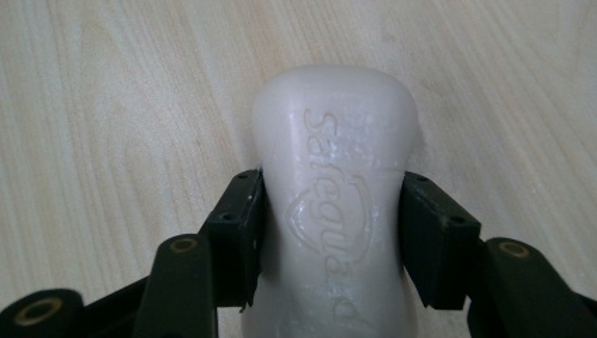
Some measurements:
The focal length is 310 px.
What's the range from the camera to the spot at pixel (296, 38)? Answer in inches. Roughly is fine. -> 5in
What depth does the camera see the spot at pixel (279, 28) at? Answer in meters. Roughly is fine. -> 0.12m
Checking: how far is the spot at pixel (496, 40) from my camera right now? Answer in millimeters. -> 119mm
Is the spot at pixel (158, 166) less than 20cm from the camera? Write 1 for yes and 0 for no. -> 1
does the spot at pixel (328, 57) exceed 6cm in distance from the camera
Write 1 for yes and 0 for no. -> 1
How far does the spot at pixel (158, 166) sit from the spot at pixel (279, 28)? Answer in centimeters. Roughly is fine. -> 7cm
